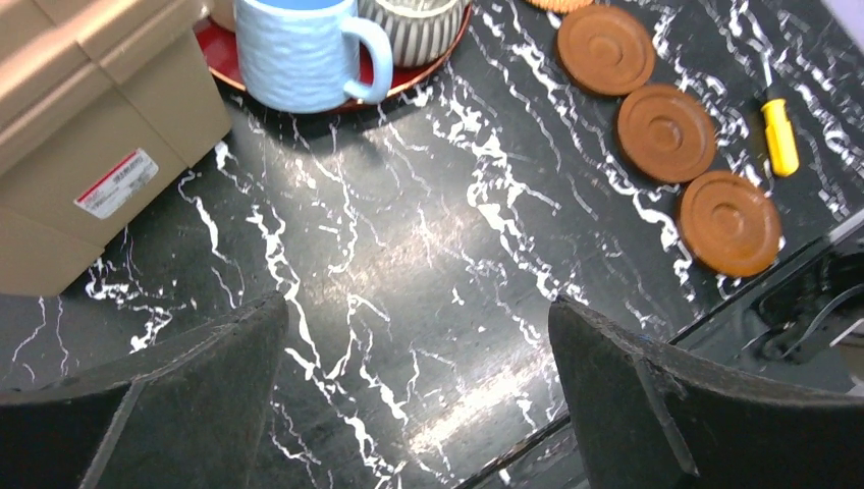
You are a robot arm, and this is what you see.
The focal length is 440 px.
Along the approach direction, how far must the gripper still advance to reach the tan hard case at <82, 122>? Around 12.9 cm forward.
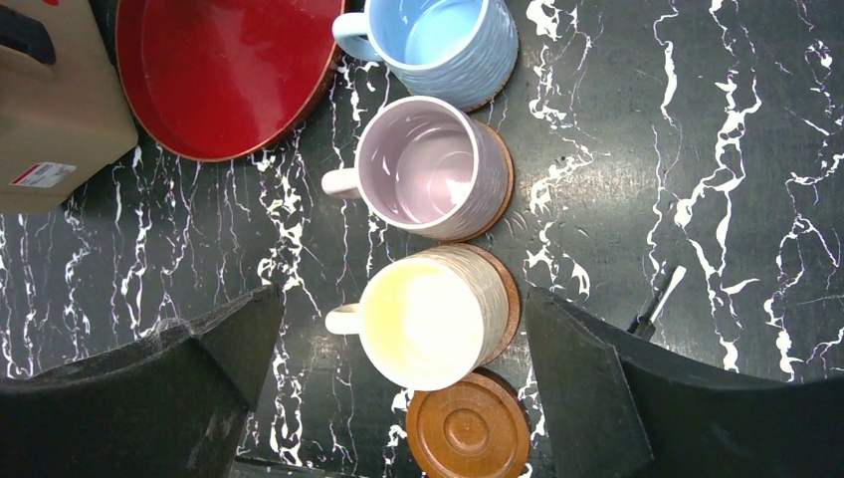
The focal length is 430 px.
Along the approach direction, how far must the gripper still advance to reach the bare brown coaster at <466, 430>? Around 3.3 cm forward.
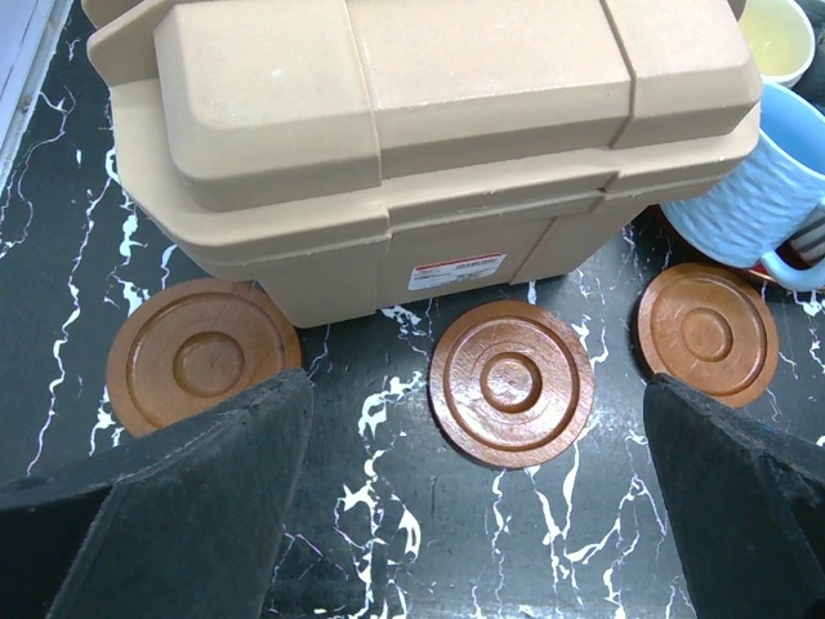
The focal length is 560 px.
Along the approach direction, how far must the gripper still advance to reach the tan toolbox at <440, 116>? Around 7.8 cm forward.
